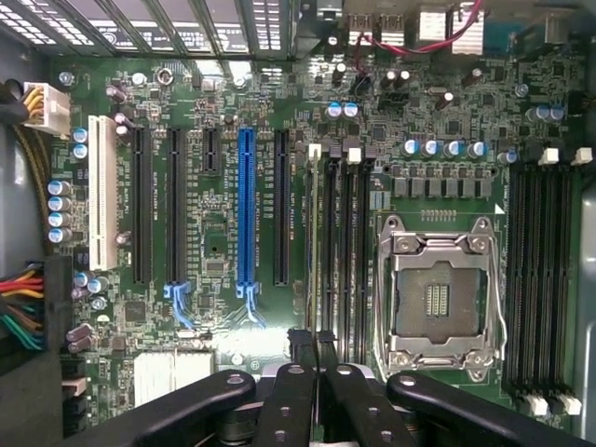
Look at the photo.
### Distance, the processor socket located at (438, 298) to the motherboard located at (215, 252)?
approximately 5.4 inches

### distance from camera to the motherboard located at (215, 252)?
approximately 8.6 inches

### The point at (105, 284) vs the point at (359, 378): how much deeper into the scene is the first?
approximately 4.4 inches

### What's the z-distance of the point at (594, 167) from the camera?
approximately 8.6 inches

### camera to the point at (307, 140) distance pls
approximately 8.6 inches

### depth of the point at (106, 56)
approximately 8.3 inches

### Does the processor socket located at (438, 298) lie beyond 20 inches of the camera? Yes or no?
no

